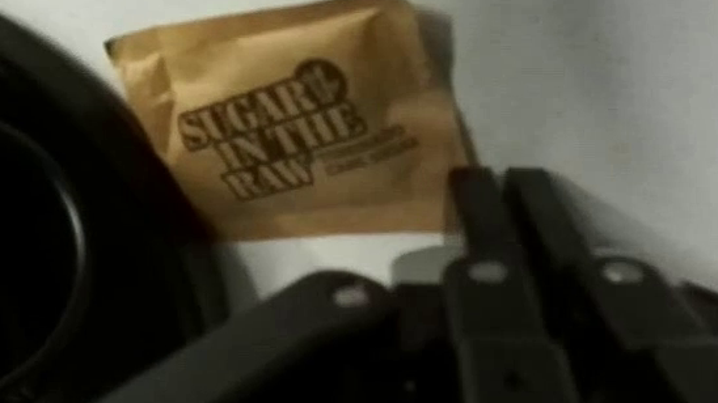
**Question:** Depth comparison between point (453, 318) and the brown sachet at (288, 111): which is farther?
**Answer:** The brown sachet at (288, 111), I'd say.

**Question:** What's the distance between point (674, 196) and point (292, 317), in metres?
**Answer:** I'd say 0.079 metres.

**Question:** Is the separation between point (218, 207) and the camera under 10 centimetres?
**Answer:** no

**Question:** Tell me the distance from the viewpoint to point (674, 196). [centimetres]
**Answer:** It's roughly 16.4 centimetres from the lens.

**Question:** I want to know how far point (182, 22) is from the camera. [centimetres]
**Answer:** Estimated at 17.4 centimetres.

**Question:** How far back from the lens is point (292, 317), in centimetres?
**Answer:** 11.6 centimetres or so.

